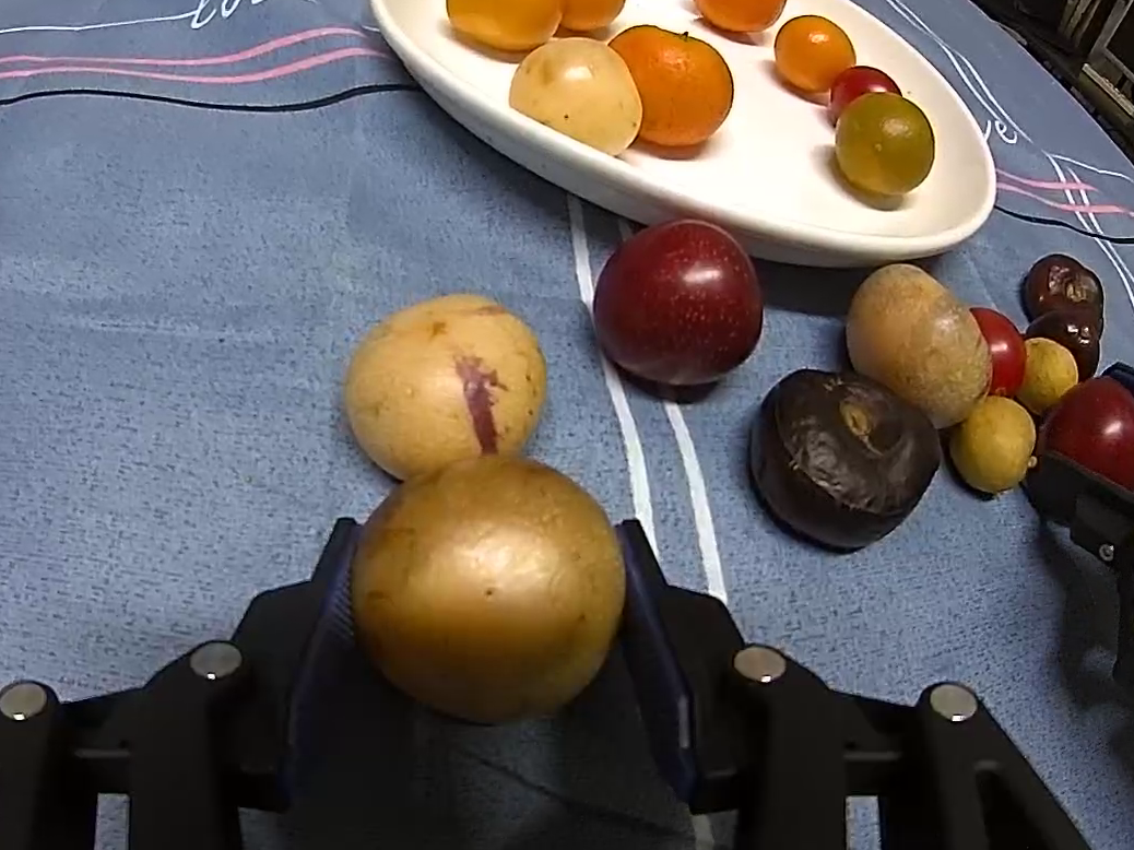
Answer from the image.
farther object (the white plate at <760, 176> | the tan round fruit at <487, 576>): white plate
